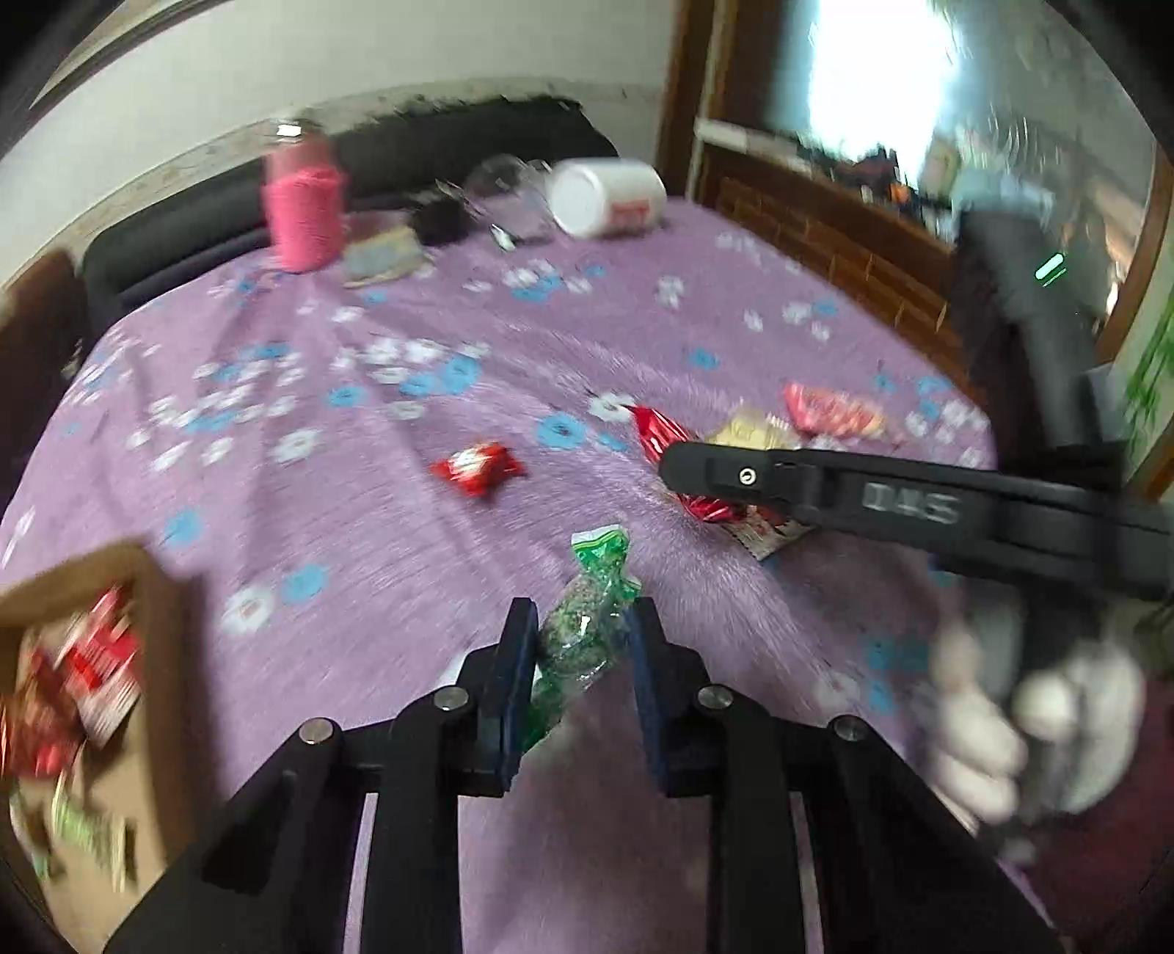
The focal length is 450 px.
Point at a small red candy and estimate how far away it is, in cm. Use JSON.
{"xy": [478, 468], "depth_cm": 19.8}
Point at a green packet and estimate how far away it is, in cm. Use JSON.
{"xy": [580, 637], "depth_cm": 11.5}
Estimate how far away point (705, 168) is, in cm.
110.7
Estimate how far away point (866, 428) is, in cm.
25.5
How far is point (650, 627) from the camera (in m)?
0.105
